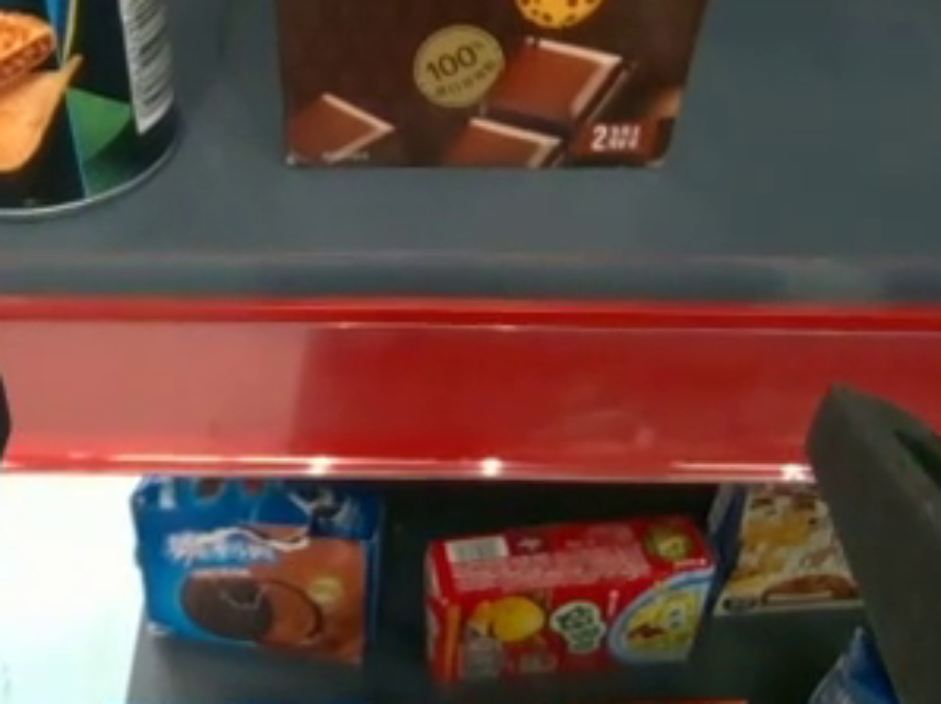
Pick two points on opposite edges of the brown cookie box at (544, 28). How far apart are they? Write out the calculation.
Actual span ~ 8.4 cm
Endpoints: (279, 28), (699, 28)
Apparent span = 699 - 279 = 420 px
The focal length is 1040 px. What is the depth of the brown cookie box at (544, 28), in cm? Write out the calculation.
Distance = focal length * actual span / apparent span = 1040 * 8.4 / 420 = 20.8 cm
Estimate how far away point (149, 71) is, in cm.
22.1
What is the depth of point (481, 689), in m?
0.57
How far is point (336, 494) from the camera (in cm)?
53.9
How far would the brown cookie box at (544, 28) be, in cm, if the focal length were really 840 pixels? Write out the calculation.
Distance = focal length * actual span / apparent span = 840 * 8.4 / 420 = 16.8 cm
